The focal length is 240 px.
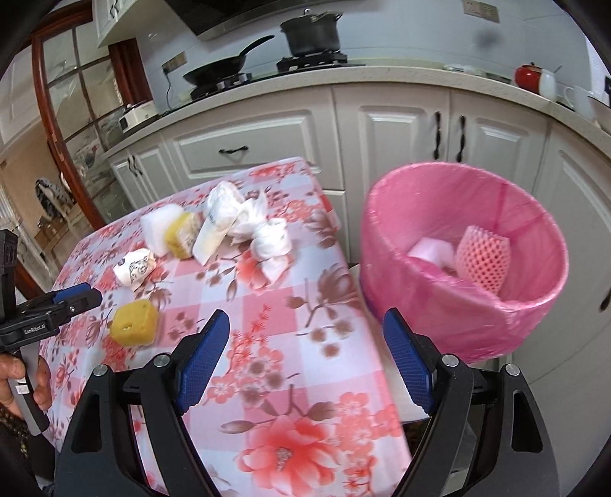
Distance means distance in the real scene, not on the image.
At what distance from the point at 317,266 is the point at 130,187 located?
4.967 ft

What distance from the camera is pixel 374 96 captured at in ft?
1.518

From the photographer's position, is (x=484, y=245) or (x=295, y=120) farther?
(x=295, y=120)

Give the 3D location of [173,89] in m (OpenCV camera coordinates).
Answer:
(-0.925, -1.131, 1.147)

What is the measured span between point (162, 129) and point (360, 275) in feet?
3.207

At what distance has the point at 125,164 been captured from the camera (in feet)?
3.312

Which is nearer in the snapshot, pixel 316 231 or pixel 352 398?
pixel 352 398

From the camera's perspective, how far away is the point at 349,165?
2.096ft

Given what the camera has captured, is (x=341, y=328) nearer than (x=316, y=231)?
Yes

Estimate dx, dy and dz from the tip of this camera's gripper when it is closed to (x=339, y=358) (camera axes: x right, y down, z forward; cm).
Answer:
(2.7, 5.6, 6.1)

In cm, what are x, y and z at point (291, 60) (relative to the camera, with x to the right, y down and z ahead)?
(-5.3, -66.6, 61.8)

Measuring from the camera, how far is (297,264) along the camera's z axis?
0.918 ft

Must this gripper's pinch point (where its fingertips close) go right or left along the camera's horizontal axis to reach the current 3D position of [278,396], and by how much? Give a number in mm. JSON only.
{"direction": "left", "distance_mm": 26}

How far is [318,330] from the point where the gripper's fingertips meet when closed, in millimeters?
93

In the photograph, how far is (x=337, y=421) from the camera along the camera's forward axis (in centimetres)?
15.1

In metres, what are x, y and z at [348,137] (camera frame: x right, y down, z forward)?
(0.111, -0.308, 0.575)

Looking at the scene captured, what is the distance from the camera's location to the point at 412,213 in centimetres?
31.7

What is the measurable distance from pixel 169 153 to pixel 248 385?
1.025 m

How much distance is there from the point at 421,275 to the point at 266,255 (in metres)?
0.168

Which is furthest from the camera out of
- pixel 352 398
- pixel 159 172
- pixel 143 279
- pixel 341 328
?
pixel 159 172

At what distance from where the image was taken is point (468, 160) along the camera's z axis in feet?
1.558

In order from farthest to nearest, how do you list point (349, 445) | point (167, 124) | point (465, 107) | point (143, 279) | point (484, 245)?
point (167, 124)
point (465, 107)
point (143, 279)
point (484, 245)
point (349, 445)

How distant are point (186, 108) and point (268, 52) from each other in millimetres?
630

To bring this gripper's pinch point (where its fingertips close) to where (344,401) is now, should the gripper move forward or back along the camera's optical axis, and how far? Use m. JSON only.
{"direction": "forward", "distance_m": 0.033}

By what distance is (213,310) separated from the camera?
0.821ft

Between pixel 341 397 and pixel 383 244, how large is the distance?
130 millimetres

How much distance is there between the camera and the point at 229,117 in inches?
24.97
